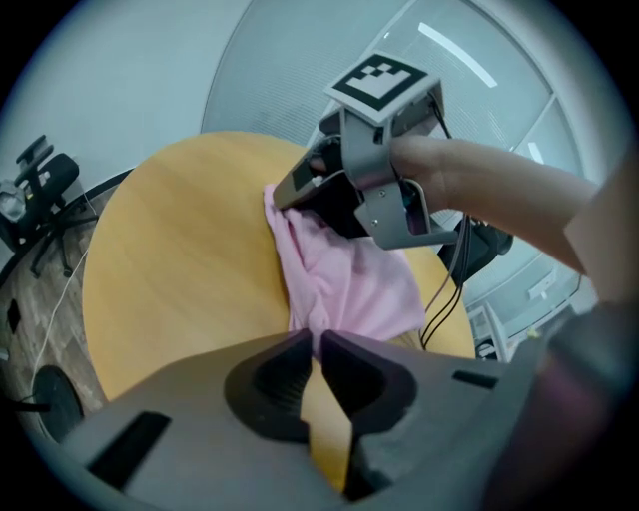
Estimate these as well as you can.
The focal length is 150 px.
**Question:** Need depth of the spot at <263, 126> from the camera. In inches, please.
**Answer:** ~34.1 in

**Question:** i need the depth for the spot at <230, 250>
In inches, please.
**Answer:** ~5.3 in

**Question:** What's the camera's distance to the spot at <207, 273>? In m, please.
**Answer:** ~0.109 m

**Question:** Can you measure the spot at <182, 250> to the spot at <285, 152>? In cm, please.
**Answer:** ~44.4 cm

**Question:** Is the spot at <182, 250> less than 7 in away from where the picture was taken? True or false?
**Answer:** True

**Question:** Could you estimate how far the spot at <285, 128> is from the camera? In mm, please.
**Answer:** ~845 mm

